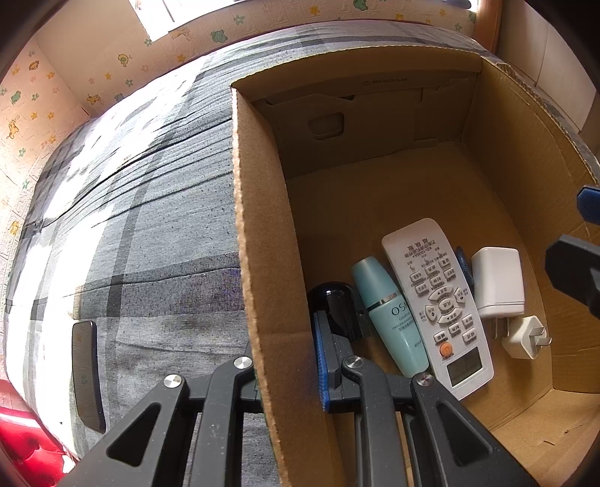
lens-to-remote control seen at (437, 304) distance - 13.0 cm
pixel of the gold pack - Not visible
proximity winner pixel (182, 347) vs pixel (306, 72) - Pixel (306, 72)
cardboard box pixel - (263, 262)
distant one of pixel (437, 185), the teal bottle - Pixel (437, 185)
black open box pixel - Not in this picture
